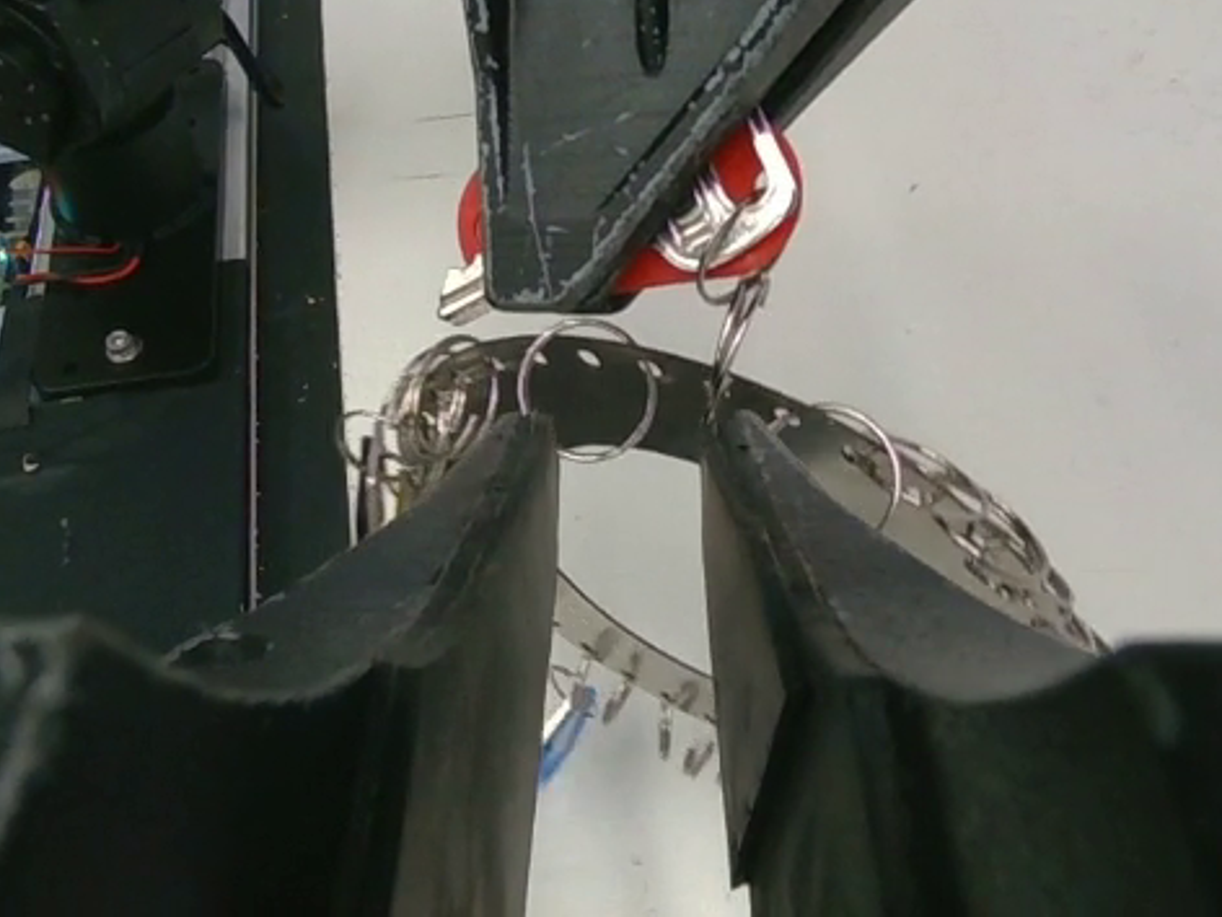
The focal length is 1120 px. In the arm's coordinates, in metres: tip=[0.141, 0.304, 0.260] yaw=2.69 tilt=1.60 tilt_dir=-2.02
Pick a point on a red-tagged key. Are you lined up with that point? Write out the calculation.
Red-tagged key: at (656, 270)
Spot straight below the gripper: (606, 902)
Error right in the image ≈ 0.003 m
Error up in the image ≈ 0.016 m
Image right, in the arm's axes = (cos(yaw), sin(yaw)) = (cos(2.69), sin(2.69)) = (-0.900, 0.436)
Image up, in the arm's axes = (-sin(yaw), cos(yaw)) = (-0.436, -0.900)
Move = error right · image right + error up · image up = 0.003 · (-0.900, 0.436) + 0.016 · (-0.436, -0.900) = (-0.010, -0.013) m
New position = tip + move = (0.141, 0.304) + (-0.010, -0.013) = (0.131, 0.291) m
Distance to move = √((-0.010)² + (-0.013)²) = 0.016 m
Lined up (within 0.02 m)? 0.016 < 0.02, so yes
